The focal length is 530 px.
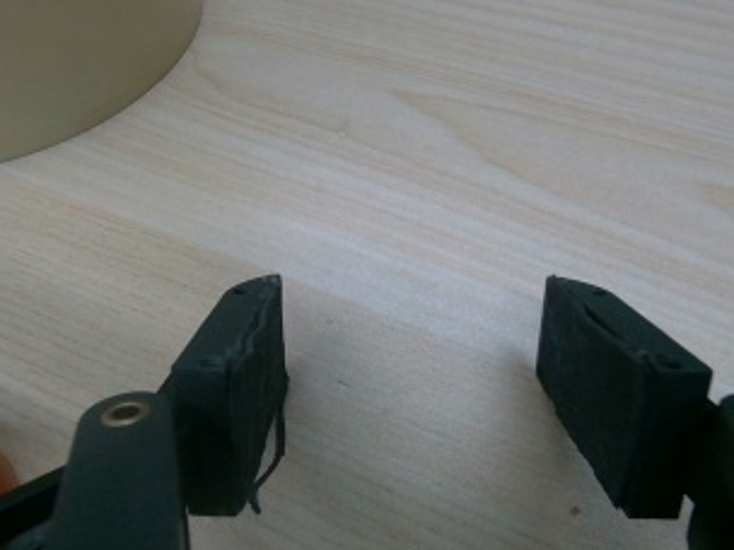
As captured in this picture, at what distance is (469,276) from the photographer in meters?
0.122

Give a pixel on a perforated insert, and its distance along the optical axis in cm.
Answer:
[1,63], 12.3 cm

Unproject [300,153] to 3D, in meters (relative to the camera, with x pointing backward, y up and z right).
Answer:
(-0.142, 0.033, -0.018)

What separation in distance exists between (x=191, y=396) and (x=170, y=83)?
0.408ft

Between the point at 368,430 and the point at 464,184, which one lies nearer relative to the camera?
the point at 368,430

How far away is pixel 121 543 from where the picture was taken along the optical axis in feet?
0.147

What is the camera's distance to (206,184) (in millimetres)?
137

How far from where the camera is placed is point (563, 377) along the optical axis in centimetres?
8.5

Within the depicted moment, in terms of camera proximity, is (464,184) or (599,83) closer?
(464,184)

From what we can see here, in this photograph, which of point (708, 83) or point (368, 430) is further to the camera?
point (708, 83)

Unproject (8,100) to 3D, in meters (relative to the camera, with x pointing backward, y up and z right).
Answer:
(-0.130, 0.044, -0.089)

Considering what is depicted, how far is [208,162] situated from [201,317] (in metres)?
0.047

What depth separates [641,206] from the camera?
13.2 centimetres

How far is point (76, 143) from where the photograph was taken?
0.145 meters

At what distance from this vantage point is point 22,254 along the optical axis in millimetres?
126

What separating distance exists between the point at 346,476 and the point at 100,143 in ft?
0.369

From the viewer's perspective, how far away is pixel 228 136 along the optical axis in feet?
0.479

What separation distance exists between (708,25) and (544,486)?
162 mm
